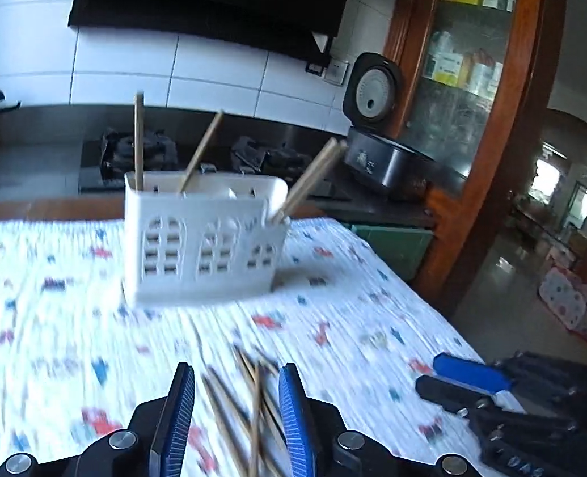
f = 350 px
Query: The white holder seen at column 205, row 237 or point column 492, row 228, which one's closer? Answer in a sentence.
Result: In this photo, of point column 492, row 228 and the white holder seen at column 205, row 237, the one closer to the camera is the white holder seen at column 205, row 237.
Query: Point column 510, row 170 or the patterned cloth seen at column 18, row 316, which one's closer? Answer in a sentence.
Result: In this photo, of the patterned cloth seen at column 18, row 316 and point column 510, row 170, the one closer to the camera is the patterned cloth seen at column 18, row 316.
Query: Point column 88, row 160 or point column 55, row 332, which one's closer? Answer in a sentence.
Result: In this photo, of point column 55, row 332 and point column 88, row 160, the one closer to the camera is point column 55, row 332.
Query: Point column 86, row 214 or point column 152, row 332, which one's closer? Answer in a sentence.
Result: In this photo, of point column 152, row 332 and point column 86, row 214, the one closer to the camera is point column 152, row 332.
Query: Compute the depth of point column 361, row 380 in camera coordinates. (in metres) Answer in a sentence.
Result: The estimated depth of point column 361, row 380 from the camera is 0.367 m.
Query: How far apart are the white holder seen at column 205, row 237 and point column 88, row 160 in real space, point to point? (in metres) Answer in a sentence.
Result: The estimated distance from point column 88, row 160 to the white holder seen at column 205, row 237 is 0.639 m.
